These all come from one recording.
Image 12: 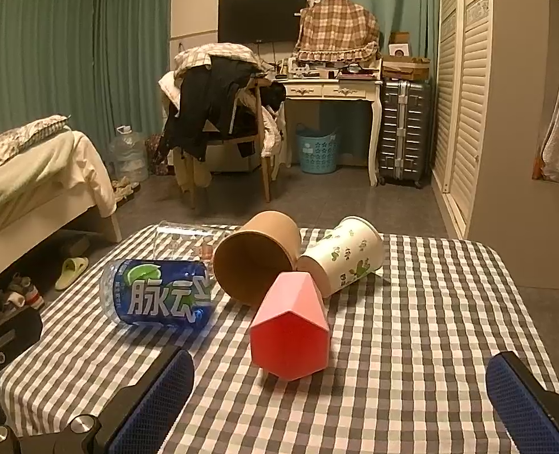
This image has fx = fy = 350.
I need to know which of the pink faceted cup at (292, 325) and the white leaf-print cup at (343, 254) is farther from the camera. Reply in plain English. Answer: The white leaf-print cup is deeper.
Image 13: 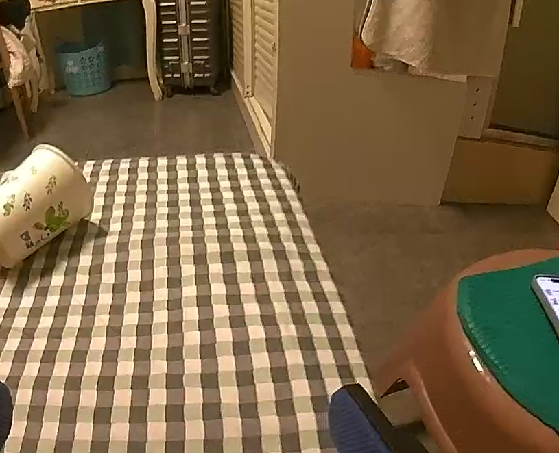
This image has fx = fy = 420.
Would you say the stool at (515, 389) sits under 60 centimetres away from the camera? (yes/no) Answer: yes
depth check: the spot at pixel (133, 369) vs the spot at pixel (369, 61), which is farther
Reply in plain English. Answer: The spot at pixel (369, 61), I'd say.
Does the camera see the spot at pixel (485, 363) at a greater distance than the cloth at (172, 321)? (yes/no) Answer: yes
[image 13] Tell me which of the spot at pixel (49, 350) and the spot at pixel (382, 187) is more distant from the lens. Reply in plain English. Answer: Probably the spot at pixel (382, 187).
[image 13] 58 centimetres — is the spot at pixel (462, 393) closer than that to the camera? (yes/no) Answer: yes
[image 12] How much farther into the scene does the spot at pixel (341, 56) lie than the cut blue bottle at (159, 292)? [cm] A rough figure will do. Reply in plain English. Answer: 191 centimetres behind.
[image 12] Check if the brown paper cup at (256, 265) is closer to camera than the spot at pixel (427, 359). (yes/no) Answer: no
